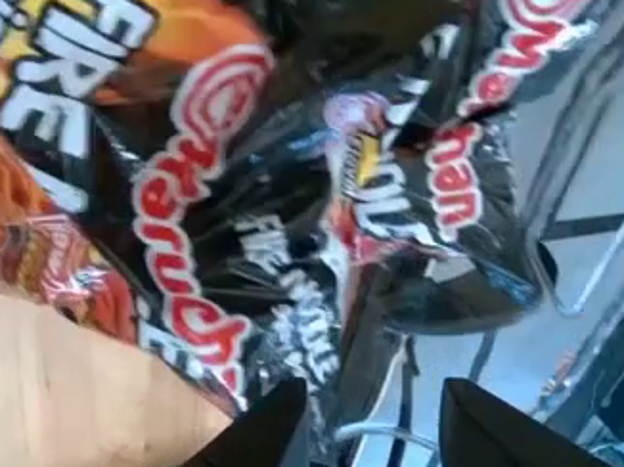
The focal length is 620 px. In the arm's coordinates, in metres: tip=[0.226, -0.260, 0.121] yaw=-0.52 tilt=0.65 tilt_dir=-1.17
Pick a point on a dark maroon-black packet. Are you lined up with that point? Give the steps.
Dark maroon-black packet: at (253, 180)
Going straight down, the gripper lands at: (292, 303)
Error right in the picture ≈ -0.002 m
Error up in the picture ≈ 0.025 m
Picture right, in the arm's axes = (cos(yaw), sin(yaw)) = (cos(-0.52), sin(-0.52)) = (0.868, -0.497)
Picture up, in the arm's axes = (-sin(yaw), cos(yaw)) = (0.497, 0.868)
Move = error right × picture right + error up × picture up = -0.002 × (0.868, -0.497) + 0.025 × (0.497, 0.868) = (0.011, 0.023) m
New position = tip + move = (0.226, -0.260) + (0.011, 0.023) = (0.237, -0.237) m
Length of the move = √(0.011² + 0.023²) = 0.025 m
Lined up (within 0.02 m)? 0.025 ≥ 0.02, so no
